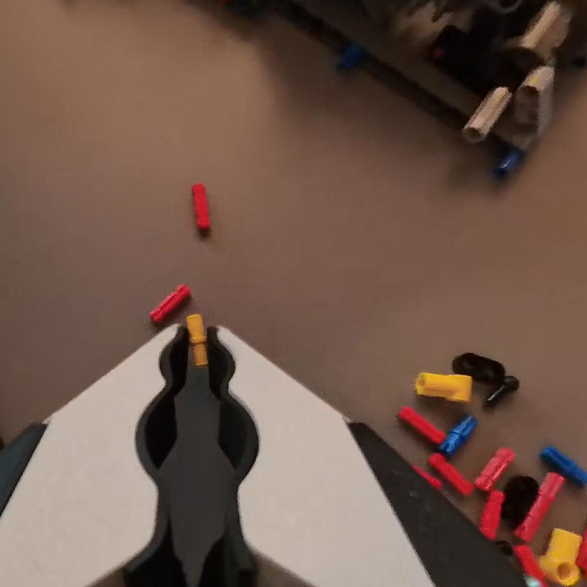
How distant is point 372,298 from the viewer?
0.173 m

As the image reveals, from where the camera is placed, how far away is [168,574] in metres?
0.134

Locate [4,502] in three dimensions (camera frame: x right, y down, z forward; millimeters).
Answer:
(-47, 33, 66)

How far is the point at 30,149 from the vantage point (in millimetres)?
164

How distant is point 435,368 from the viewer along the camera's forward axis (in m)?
0.170

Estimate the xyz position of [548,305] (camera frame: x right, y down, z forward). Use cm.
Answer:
(8.2, 0.7, 18.4)

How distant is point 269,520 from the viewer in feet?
0.232

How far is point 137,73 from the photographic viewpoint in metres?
0.180

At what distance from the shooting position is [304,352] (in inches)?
6.42

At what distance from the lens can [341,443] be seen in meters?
0.090

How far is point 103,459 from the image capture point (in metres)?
0.078

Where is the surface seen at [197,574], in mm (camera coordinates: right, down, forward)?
(-30, 88, 135)
